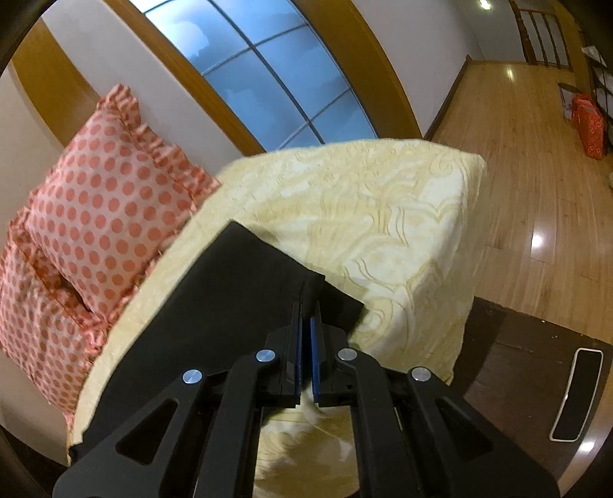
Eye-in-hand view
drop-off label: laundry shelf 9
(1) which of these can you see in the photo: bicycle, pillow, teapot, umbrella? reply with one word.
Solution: pillow
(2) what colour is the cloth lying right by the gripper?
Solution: the cloth by the gripper is black.
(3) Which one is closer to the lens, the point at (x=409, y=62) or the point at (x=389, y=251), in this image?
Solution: The point at (x=389, y=251) is in front.
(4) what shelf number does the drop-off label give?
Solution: shelf 9
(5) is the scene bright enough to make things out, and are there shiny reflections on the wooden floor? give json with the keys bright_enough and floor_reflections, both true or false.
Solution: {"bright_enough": true, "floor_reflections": true}
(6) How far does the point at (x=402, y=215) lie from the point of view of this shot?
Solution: Close to 0.140 m.
